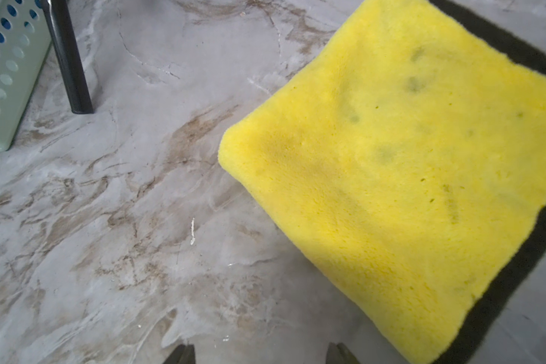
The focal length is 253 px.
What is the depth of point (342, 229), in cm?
12.4
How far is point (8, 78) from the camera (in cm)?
22.9
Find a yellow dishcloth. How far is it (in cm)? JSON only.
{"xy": [393, 176], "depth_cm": 13.4}
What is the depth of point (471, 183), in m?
0.123
